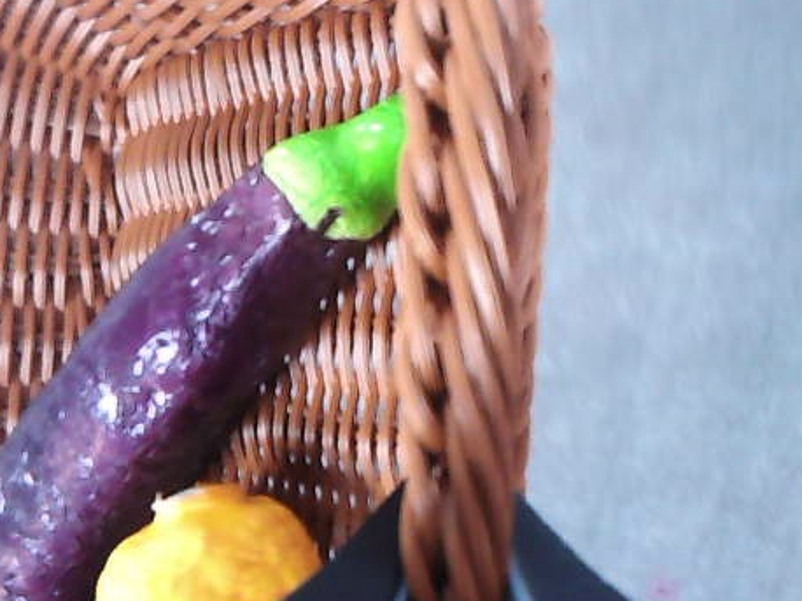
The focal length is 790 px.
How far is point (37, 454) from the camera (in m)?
0.19
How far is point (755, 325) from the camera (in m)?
0.28
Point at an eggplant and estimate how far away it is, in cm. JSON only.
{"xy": [170, 395], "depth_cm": 17.8}
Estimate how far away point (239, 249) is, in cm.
17.3
